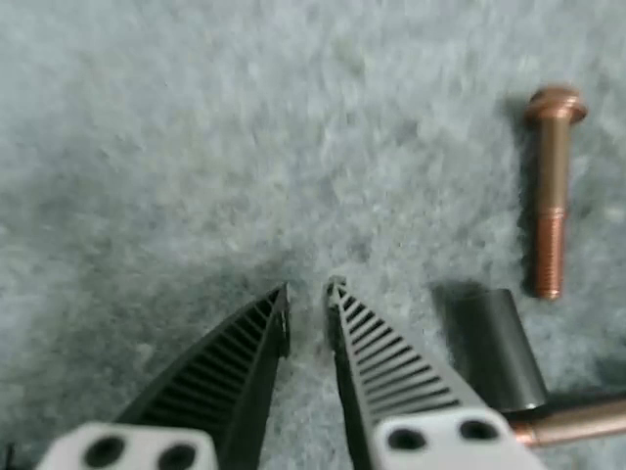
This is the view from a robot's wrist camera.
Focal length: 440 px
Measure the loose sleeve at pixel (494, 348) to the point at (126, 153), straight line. Somewhere around 0.155 meters.
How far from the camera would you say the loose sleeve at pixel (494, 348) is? Looks like 0.128 meters.
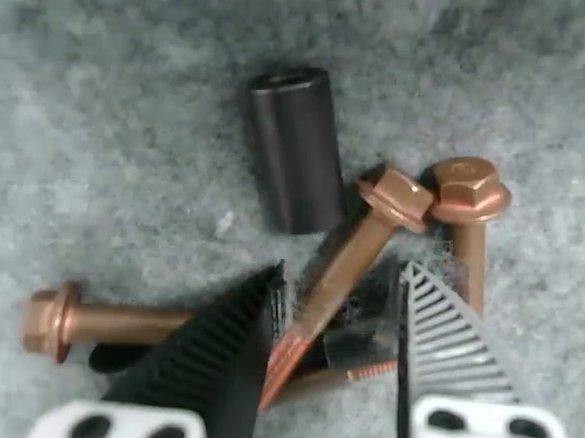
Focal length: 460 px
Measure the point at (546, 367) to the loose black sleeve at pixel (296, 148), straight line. Somewhere around 0.119 meters.
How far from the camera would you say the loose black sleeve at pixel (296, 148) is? Looks like 0.104 meters.
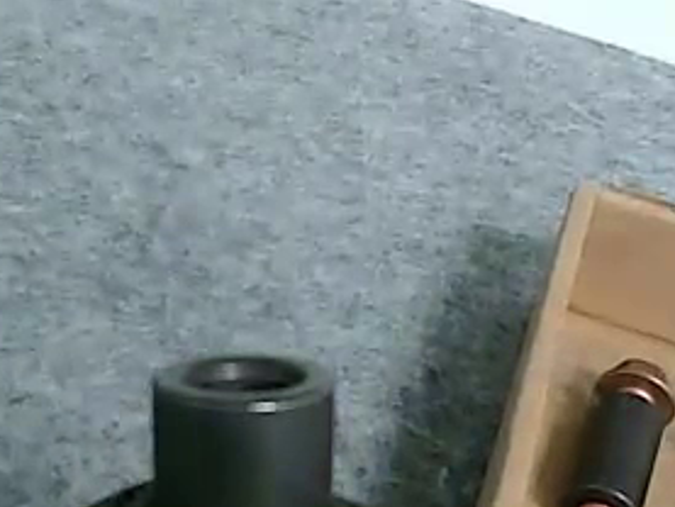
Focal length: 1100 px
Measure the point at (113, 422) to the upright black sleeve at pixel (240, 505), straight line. Somewhere around 0.142 meters.
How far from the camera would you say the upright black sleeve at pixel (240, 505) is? Looks like 0.110 meters.
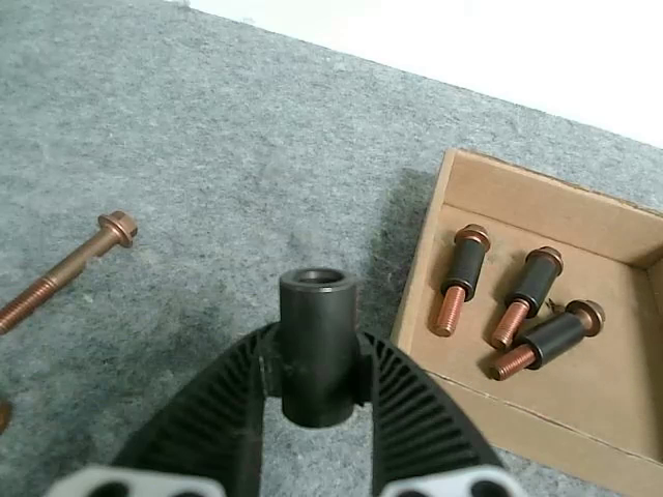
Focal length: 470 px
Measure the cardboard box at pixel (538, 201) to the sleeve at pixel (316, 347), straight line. Somewhere around 0.218 meters.
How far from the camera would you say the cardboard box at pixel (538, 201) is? Looks like 0.281 meters.
